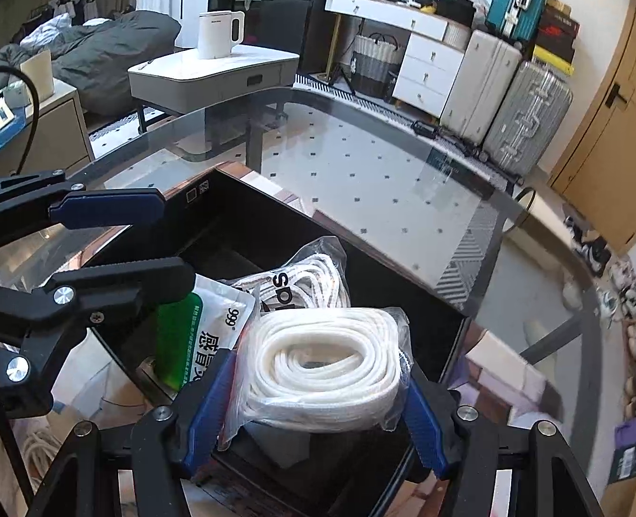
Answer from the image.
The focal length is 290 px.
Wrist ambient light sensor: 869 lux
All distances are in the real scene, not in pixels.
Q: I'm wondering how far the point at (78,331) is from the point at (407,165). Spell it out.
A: four hundred fifteen millimetres
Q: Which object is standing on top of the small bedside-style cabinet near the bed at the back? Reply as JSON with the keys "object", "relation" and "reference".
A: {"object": "mug", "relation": "on", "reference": "small cabinet"}
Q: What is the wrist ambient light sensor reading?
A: The wrist ambient light sensor reads 869 lux.
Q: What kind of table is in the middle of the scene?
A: A glass-topped table
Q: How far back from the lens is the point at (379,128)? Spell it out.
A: four hundred fifty-nine millimetres
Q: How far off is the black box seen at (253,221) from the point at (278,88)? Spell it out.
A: four hundred fifty-two millimetres
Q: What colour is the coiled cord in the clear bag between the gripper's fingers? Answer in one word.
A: White
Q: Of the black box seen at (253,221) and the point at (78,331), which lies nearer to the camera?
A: the point at (78,331)
